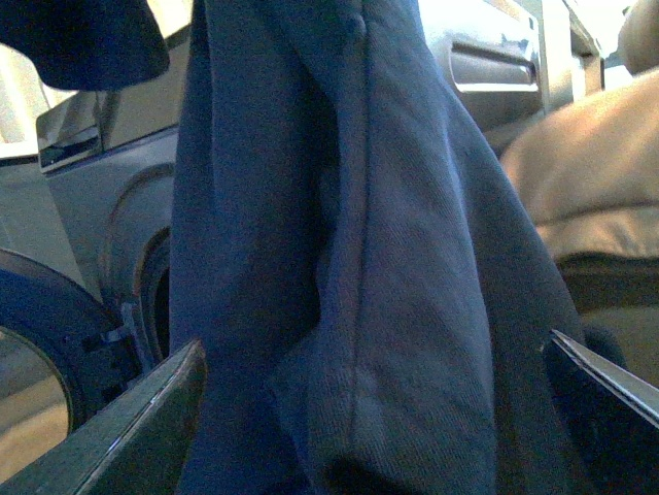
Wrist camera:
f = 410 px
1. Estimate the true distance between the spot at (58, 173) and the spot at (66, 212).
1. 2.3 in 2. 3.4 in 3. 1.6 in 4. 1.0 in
1
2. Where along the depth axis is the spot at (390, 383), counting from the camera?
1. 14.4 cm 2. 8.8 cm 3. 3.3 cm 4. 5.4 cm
2
